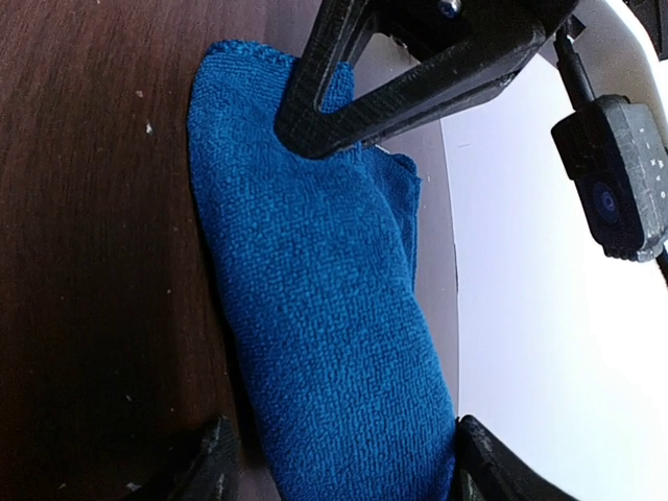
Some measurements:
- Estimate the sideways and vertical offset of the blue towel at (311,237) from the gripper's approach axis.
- 0.9 centimeters to the left; 5.4 centimeters up
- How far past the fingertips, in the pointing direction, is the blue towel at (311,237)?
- 2.0 centimeters
